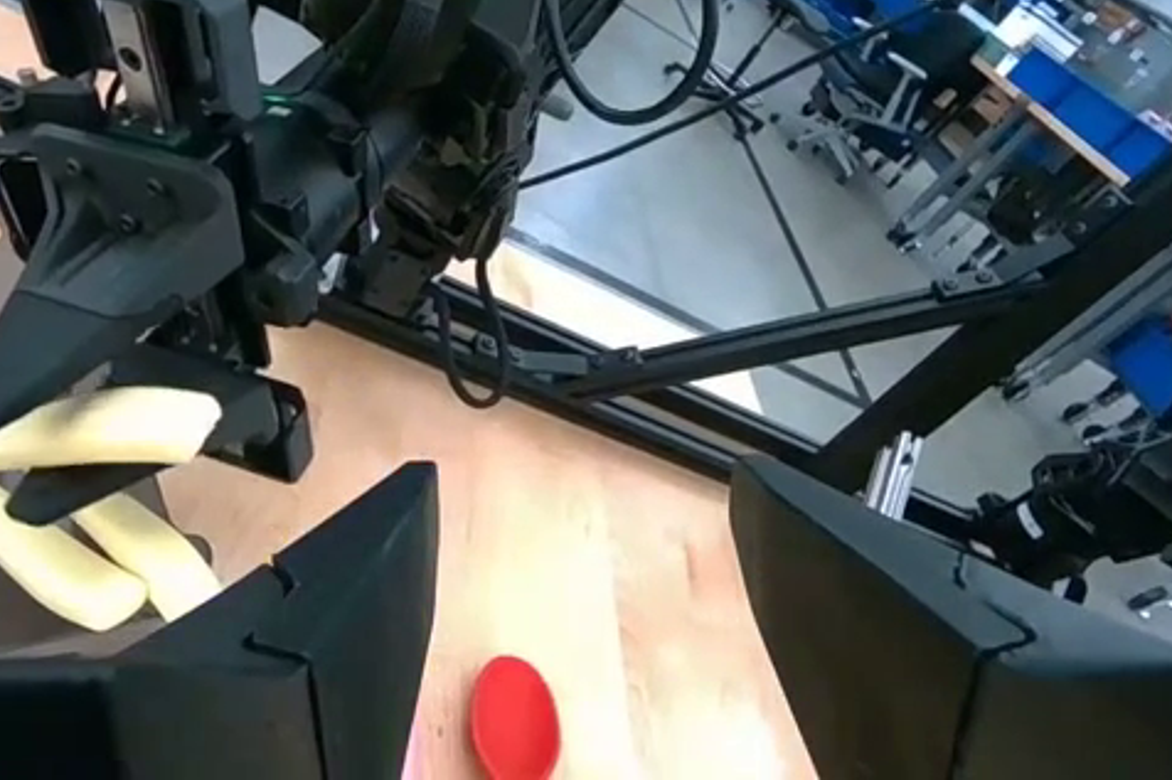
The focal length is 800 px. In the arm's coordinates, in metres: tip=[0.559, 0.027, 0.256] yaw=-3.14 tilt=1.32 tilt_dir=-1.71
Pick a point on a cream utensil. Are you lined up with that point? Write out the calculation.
Cream utensil: pixel (82, 429)
Spot straight below the gripper: below the picture
Offset right in the picture ≈ -0.077 m
Offset up in the picture ≈ 0.069 m
Picture right, in the arm's axes = (cos(yaw), sin(yaw)) = (cos(-3.14), sin(-3.14)) = (-1.000, -0.002)
Picture up, in the arm's axes = (-sin(yaw), cos(yaw)) = (0.002, -1.000)
Move = offset right × picture right + offset up × picture up = -0.077 × (-1.000, -0.002) + 0.069 × (0.002, -1.000) = (0.077, -0.069) m
Target = tip + move = (0.559, 0.027) + (0.077, -0.069) = (0.636, -0.042) m
Length of the move = √(0.077² + (-0.069)²) = 0.103 m
Lined up (within 0.02 m)? 0.103 ≥ 0.02, so no
